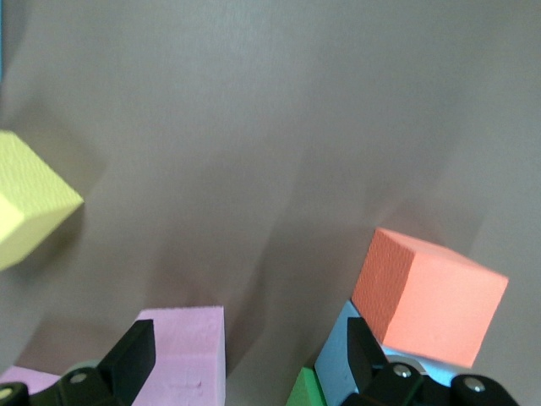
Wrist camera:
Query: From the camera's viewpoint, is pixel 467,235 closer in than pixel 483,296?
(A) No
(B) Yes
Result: A
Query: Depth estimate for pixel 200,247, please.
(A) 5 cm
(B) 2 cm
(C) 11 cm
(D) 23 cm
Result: D
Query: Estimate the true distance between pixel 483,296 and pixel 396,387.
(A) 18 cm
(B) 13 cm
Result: B
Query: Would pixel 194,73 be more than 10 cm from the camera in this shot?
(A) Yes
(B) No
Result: A
